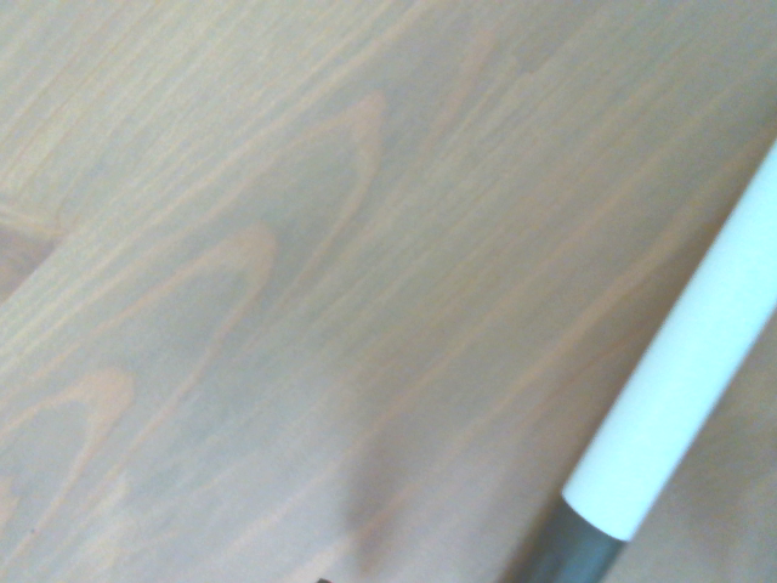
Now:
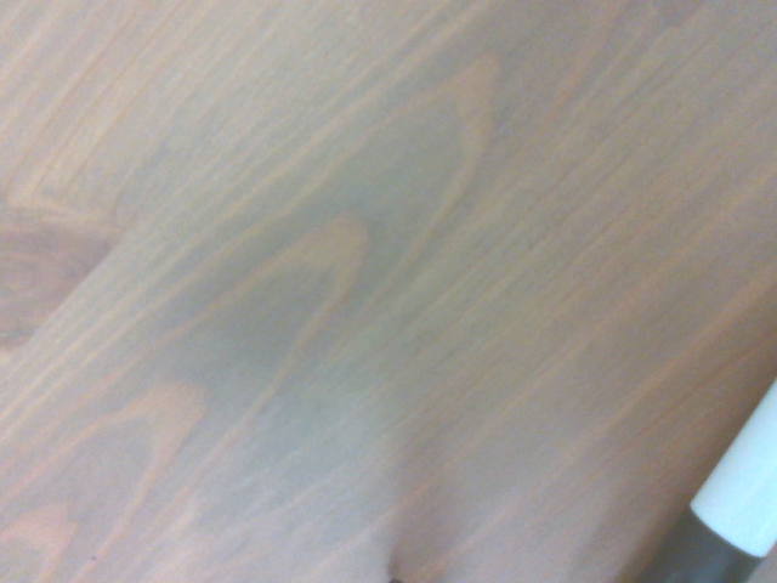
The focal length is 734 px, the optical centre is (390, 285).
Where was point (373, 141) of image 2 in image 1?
[282, 161]
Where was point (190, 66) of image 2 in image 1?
[125, 93]
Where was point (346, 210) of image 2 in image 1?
[259, 221]
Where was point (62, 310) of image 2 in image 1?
[11, 304]
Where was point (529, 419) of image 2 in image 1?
[417, 408]
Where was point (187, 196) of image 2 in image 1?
[121, 205]
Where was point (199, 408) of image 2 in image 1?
[128, 394]
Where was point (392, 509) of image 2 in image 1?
[297, 488]
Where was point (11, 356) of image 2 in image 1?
out of view
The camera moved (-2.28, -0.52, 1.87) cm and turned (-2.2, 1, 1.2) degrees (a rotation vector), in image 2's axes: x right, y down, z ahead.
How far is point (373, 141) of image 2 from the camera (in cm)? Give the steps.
Match in image 1: (282, 161)
Lens distortion: small
With the camera's turn undone = (282, 161) rotated by (2.2, -1, -1.2) degrees = (265, 134)
Parallax in x = 265 - 373 = -108 px
Pixels from centre = 265 - 390 = -125 px
Depth = (focal length · move right - pixels from centre · move ahead) / parallax = (734 · (-2.28) - (-125) · 1.87) / (-108) = (-1673.52 - (-233.75)) / (-108) = -1439.77 / (-108) = 13.3 cm
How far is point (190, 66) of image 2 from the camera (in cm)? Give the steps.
Match in image 1: (125, 93)
Lens distortion: small
With the camera's turn undone = (125, 93) rotated by (2.2, -1, -1.2) degrees = (103, 67)
Parallax in x = 103 - 190 = -87 px
Pixels from centre = 103 - 390 = -287 px
Depth = (focal length · move right - pixels from centre · move ahead) / parallax = (734 · (-2.28) - (-287) · 1.87) / (-87) = (-1673.52 - (-536.69)) / (-87) = -1136.83 / (-87) = 13.1 cm
